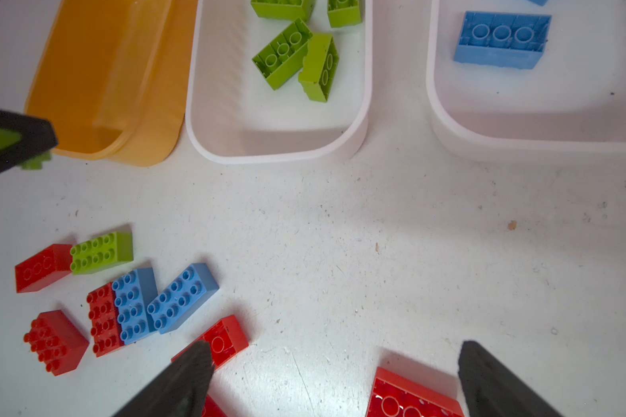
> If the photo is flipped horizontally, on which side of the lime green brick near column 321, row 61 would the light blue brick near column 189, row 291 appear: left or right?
right
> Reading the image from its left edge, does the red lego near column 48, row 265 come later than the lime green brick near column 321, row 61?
no
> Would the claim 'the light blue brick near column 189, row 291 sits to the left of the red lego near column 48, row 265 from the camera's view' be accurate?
no
